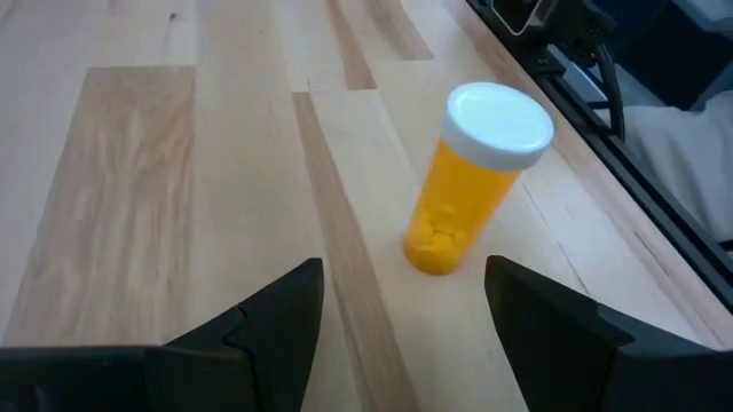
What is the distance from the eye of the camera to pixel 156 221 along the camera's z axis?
12.9 cm

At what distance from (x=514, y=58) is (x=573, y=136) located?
0.235ft

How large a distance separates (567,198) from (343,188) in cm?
10.0

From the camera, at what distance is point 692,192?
47.1 centimetres

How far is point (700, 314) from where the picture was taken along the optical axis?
0.136 metres

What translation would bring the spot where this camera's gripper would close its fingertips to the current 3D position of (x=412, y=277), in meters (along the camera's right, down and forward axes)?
(0.005, 0.005, 0.020)

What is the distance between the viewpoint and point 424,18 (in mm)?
252

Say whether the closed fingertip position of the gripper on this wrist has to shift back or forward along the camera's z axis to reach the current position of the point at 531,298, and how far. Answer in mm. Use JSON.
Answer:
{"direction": "back", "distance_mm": 29}

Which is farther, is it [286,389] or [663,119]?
[663,119]

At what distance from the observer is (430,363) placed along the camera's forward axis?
0.112 metres

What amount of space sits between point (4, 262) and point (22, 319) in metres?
0.022

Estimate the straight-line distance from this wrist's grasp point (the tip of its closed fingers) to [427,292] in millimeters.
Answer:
22

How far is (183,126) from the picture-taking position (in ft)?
0.522

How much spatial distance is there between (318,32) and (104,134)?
130 mm

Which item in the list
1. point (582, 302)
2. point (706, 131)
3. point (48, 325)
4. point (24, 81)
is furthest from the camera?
point (706, 131)

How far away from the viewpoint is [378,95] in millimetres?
191

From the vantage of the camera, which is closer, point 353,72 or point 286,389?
point 286,389

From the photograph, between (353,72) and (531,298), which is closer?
(531,298)

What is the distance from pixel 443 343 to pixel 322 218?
61mm

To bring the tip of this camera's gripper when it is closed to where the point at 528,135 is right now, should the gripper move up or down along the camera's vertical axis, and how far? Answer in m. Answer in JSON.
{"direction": "up", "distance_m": 0.036}

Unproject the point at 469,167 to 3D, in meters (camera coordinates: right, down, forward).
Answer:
(0.023, -0.010, 0.088)

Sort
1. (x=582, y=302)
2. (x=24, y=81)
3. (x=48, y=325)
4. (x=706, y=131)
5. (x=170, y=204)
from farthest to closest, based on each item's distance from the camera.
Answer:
1. (x=706, y=131)
2. (x=24, y=81)
3. (x=170, y=204)
4. (x=48, y=325)
5. (x=582, y=302)

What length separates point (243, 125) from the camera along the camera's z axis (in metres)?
0.164

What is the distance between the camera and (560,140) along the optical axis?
18.9 centimetres

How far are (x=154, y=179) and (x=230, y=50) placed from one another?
0.310 feet

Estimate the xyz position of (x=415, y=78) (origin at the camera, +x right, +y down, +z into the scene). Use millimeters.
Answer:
(25, -73, 205)

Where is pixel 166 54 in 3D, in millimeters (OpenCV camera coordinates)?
(-105, -80, 189)
